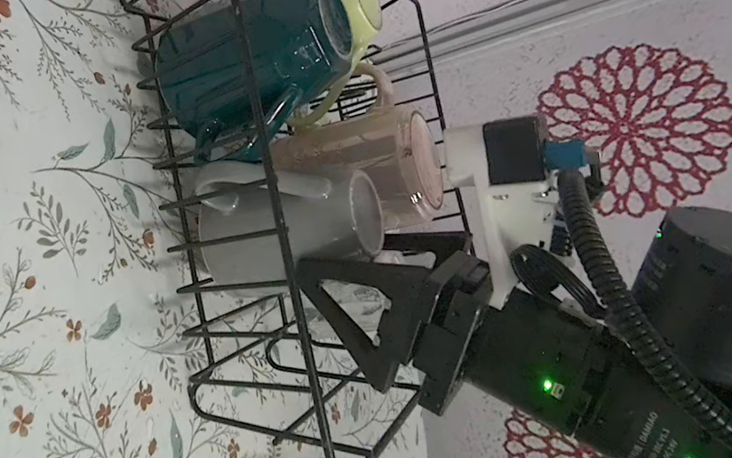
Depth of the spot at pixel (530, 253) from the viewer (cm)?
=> I'd say 35.4cm.
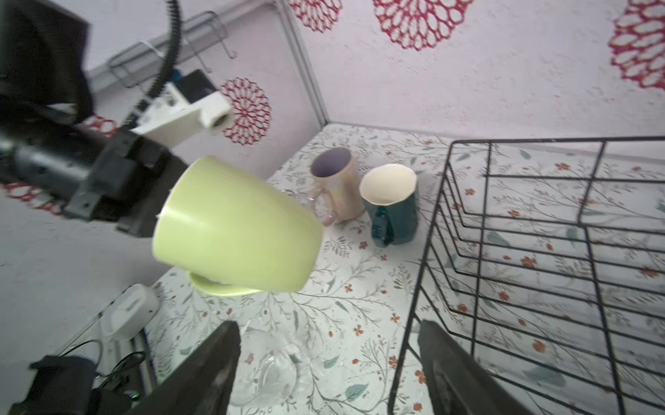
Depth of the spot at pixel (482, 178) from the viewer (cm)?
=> I'd say 43.3cm.
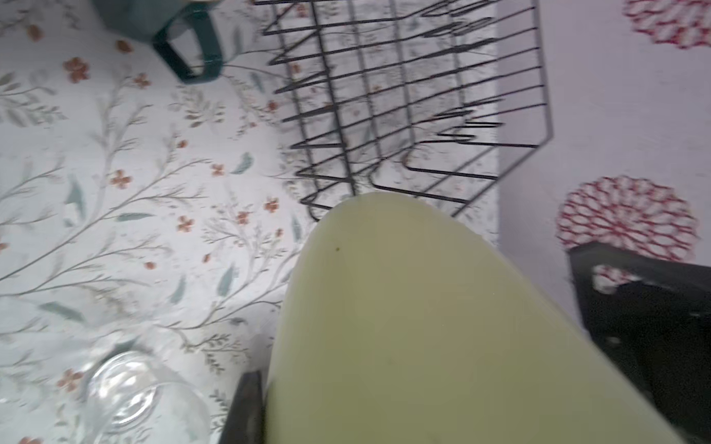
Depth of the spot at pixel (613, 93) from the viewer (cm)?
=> I'd say 68.5cm.
